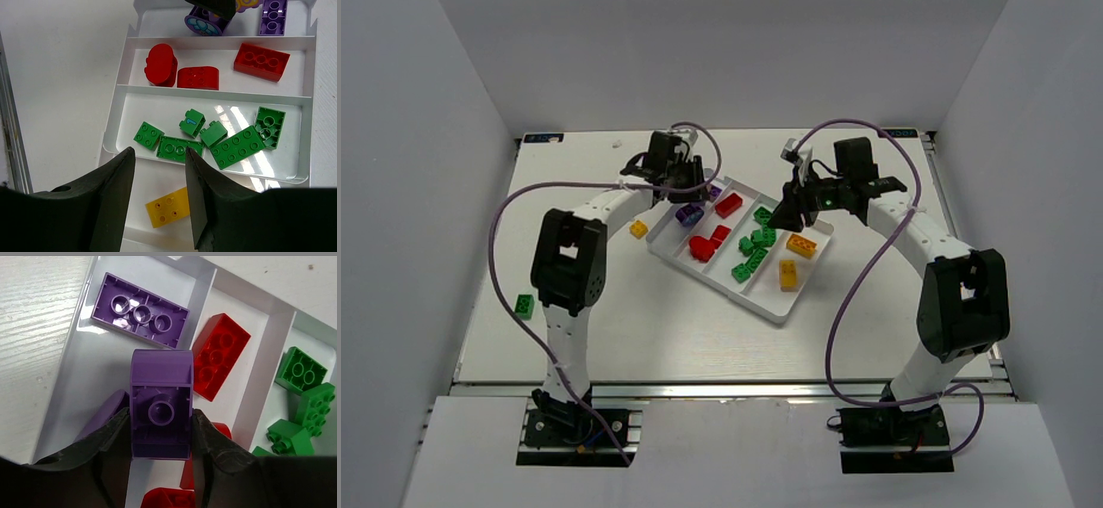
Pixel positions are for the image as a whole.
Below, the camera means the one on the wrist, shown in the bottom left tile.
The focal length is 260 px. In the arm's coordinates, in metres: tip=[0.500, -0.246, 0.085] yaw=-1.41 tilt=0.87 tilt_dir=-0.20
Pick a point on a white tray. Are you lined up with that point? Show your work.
White tray: at (66, 380)
Where the gripper would land, going straight down: (162, 414)
Gap right in the image ~ -0.052 m
Gap up in the image ~ 0.018 m
Image right, in the arm's axes = (cos(yaw), sin(yaw)) = (cos(-1.41), sin(-1.41)) = (0.160, -0.987)
Image up, in the arm's axes = (-sin(yaw), cos(yaw)) = (0.987, 0.160)
Move = gap right * image right + gap up * image up = -0.052 * (0.160, -0.987) + 0.018 * (0.987, 0.160) = (0.009, 0.054) m
Target = tip + move = (0.500, -0.246) + (0.009, 0.054) = (0.509, -0.192) m
Distance to move = sqrt(0.009**2 + 0.054**2) = 0.055 m
Lined up (within 0.02 m)? 0.055 >= 0.02, so no
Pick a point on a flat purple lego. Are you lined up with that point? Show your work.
Flat purple lego: at (139, 309)
Where the gripper would land, going straight down: (162, 414)
Gap right in the image ~ -0.003 m
Gap up in the image ~ 0.067 m
Image right, in the arm's axes = (cos(yaw), sin(yaw)) = (cos(-1.41), sin(-1.41)) = (0.160, -0.987)
Image up, in the arm's axes = (-sin(yaw), cos(yaw)) = (0.987, 0.160)
Move = gap right * image right + gap up * image up = -0.003 * (0.160, -0.987) + 0.067 * (0.987, 0.160) = (0.066, 0.014) m
Target = tip + move = (0.500, -0.246) + (0.066, 0.014) = (0.566, -0.232) m
Distance to move = sqrt(0.066**2 + 0.014**2) = 0.067 m
Lined up (within 0.02 m)? 0.067 >= 0.02, so no
